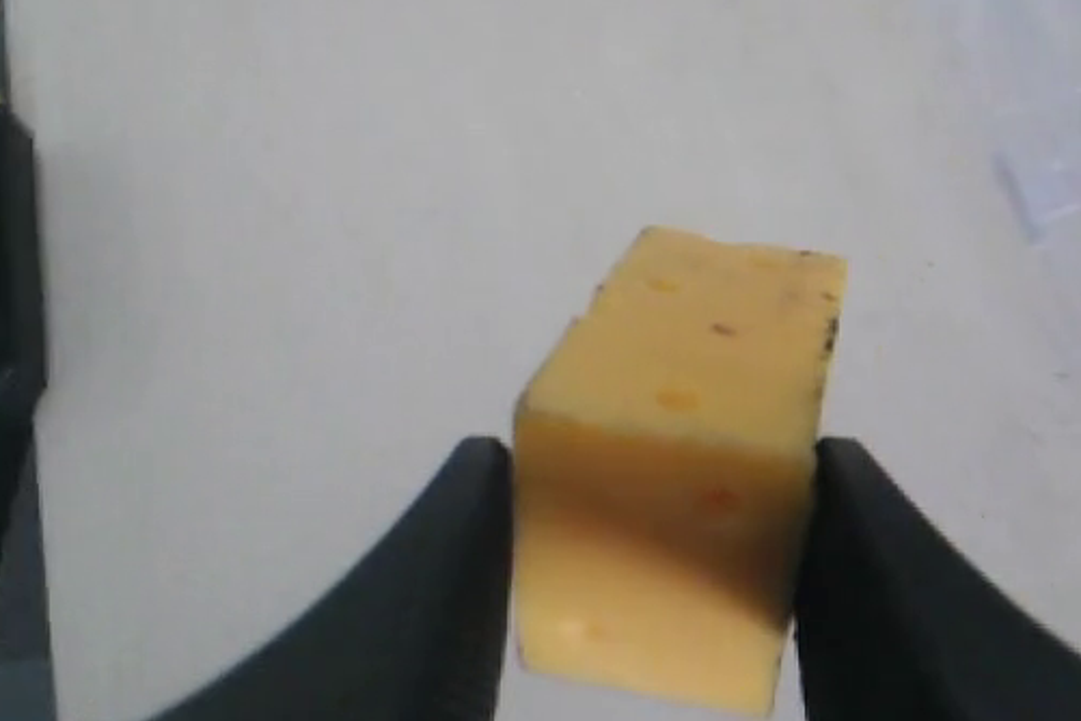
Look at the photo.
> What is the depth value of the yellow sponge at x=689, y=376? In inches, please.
About 4.7 inches
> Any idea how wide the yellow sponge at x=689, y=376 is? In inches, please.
About 1.2 inches
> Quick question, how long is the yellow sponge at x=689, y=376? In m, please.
About 0.062 metres
